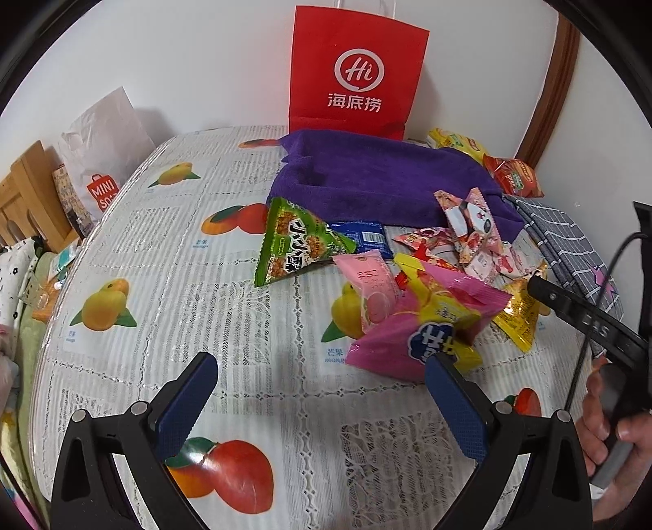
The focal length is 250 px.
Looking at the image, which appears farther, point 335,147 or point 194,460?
point 335,147

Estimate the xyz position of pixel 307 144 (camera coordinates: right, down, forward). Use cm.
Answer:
(-2.1, -21.3, 34.3)

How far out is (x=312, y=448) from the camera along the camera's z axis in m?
0.132

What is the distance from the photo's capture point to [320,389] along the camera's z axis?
15.6 centimetres

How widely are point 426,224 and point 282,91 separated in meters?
0.415

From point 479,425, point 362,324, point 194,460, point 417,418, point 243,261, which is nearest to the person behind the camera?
point 479,425

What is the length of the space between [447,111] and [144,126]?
0.729m

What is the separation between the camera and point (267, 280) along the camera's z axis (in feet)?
0.664

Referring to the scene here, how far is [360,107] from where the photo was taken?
0.359 m

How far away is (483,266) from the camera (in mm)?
225

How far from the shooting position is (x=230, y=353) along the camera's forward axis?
6.54 inches

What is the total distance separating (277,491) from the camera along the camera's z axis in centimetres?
11.2

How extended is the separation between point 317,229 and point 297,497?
19.6 cm

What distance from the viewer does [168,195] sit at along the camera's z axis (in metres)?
0.279

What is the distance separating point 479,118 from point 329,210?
0.575 metres

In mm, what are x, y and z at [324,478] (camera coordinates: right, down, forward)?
(2, 120, 120)

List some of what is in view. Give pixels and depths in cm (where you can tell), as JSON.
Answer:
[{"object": "green packet", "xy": [293, 245], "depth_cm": 19.6}, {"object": "white bag", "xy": [102, 150]}, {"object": "purple towel", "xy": [387, 179], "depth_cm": 33.7}, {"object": "red paper bag", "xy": [355, 68], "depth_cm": 29.4}, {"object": "pink-and-yellow bag", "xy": [432, 325], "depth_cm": 13.7}]

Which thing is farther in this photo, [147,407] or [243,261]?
[243,261]
